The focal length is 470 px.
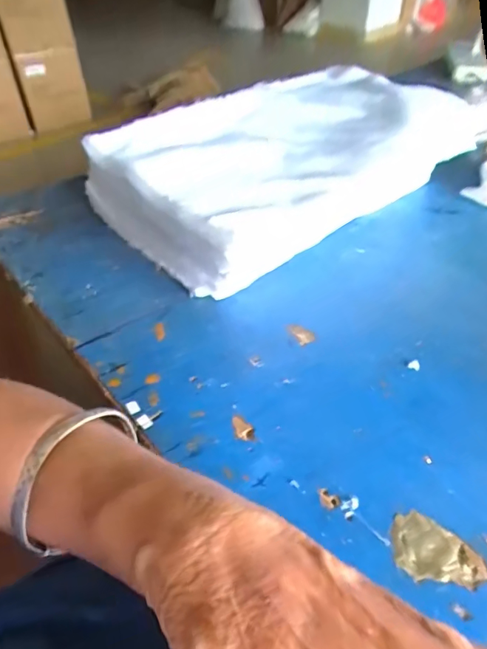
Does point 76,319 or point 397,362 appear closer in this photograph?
point 397,362

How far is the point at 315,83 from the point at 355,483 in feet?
1.696

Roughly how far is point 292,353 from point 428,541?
187 mm

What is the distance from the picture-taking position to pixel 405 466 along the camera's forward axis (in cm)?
34.3

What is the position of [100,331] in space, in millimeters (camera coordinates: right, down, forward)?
(-137, 7, 451)

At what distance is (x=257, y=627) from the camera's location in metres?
0.112

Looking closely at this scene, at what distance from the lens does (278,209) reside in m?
0.422

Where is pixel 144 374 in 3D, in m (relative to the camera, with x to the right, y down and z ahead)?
(-0.087, 0.044, 0.408)

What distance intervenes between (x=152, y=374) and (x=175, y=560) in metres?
0.289

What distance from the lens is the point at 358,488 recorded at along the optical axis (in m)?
0.328

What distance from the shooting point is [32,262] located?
536mm

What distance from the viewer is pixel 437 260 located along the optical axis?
52.7cm

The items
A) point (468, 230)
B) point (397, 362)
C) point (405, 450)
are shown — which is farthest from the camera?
point (468, 230)

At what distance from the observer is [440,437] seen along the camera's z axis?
361 mm

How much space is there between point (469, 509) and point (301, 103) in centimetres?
48.2

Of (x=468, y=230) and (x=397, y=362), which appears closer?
(x=397, y=362)

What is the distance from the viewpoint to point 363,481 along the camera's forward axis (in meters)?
0.333

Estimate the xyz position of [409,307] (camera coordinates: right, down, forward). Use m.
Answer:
(0.166, -0.017, 0.466)

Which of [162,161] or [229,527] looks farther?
[162,161]

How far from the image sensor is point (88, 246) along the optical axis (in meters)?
0.566

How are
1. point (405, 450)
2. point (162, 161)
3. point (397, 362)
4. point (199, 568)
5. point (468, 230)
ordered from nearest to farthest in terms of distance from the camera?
1. point (199, 568)
2. point (405, 450)
3. point (397, 362)
4. point (162, 161)
5. point (468, 230)

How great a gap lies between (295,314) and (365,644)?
36.6 cm

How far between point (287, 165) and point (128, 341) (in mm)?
237
